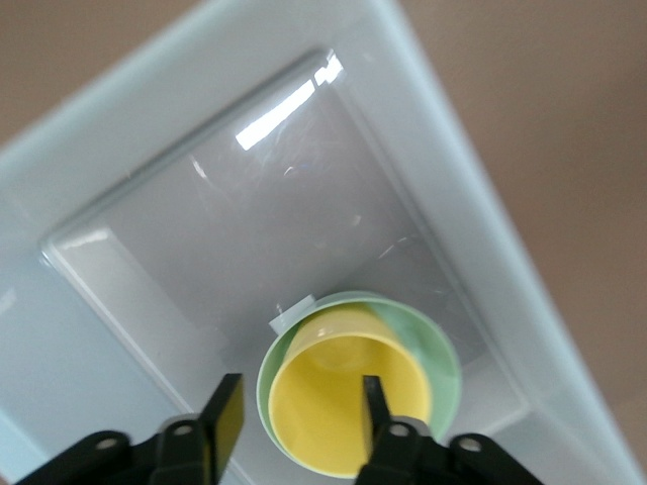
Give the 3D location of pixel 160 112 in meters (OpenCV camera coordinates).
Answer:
(-0.098, -0.079, 0.229)

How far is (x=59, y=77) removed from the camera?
0.23 meters

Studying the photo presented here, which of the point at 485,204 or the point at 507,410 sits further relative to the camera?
the point at 507,410

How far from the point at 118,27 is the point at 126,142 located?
6.5cm

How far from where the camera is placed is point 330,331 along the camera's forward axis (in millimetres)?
185

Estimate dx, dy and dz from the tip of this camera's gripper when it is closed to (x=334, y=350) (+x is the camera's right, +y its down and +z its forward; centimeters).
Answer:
(1.5, 0.8, 10.2)

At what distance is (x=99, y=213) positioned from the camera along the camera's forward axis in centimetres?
24.5

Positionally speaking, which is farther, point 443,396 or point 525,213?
point 525,213

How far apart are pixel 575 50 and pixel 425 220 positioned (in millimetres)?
137

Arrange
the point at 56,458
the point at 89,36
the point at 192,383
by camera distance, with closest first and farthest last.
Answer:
the point at 56,458
the point at 89,36
the point at 192,383

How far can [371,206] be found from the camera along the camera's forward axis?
0.816 ft

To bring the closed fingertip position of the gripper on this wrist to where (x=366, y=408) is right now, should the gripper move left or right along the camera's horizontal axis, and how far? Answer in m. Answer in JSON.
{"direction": "right", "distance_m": 0.024}

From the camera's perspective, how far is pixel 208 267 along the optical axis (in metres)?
0.26

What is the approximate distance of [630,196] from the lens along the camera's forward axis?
258mm

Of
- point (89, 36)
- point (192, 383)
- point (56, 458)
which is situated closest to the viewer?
point (56, 458)

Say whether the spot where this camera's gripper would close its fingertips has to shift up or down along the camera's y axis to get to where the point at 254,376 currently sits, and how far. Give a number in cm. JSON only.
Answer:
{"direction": "down", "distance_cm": 2.8}

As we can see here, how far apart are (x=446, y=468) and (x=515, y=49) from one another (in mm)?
237

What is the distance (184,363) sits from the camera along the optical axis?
0.27 metres

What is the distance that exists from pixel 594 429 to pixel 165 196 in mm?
320

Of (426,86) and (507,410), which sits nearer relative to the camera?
(426,86)

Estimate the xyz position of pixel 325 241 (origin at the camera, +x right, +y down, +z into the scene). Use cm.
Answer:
(-0.1, -0.3, 25.3)

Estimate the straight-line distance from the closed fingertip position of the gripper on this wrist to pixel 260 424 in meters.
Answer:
0.14

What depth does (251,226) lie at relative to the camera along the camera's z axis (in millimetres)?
250

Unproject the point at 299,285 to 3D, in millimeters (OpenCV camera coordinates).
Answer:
(-18, 25, 260)

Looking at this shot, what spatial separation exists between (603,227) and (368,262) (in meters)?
0.16

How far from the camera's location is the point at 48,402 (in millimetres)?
272

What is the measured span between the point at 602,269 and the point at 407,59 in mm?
194
